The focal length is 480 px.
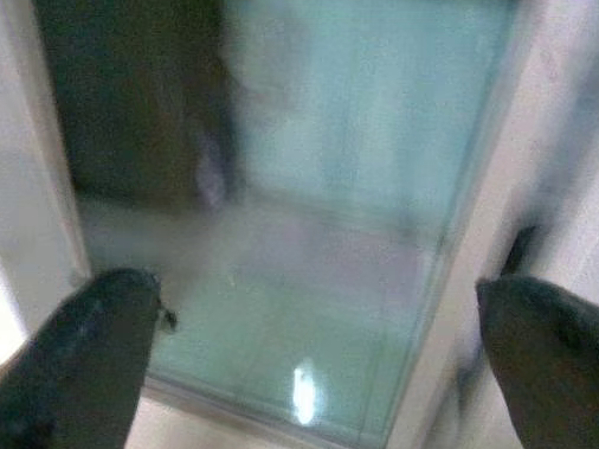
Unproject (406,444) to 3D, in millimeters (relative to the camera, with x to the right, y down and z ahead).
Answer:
(183, 378, 818)

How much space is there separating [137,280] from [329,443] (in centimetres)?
82.5

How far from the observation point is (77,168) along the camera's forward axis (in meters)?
0.728

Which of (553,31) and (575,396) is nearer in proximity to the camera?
(575,396)

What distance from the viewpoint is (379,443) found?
2.712 ft

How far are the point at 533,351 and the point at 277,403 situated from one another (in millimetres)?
849

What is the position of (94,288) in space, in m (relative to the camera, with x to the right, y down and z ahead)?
(-0.035, 0.011, 0.079)

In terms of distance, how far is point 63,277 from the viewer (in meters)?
0.763

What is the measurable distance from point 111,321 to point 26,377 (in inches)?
0.64

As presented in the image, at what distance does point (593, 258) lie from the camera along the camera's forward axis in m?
0.411

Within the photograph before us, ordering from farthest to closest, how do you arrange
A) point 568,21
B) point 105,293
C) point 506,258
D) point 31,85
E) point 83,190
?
point 83,190
point 31,85
point 506,258
point 568,21
point 105,293

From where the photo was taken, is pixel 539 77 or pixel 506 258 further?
pixel 506 258

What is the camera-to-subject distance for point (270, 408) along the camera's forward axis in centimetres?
86.7

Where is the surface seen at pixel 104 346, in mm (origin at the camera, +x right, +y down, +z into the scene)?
(-30, 19, 72)

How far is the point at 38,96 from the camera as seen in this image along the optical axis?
63.3 centimetres

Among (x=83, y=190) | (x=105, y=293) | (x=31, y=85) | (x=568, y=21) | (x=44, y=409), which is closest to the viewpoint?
(x=44, y=409)

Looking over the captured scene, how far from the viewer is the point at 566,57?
38.0cm

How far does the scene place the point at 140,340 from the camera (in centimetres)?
8.9

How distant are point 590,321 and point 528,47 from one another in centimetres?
39.3

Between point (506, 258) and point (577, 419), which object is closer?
point (577, 419)

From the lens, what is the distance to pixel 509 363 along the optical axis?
91 millimetres

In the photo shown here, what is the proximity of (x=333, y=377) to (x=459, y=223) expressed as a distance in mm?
414

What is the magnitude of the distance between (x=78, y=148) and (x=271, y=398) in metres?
0.541
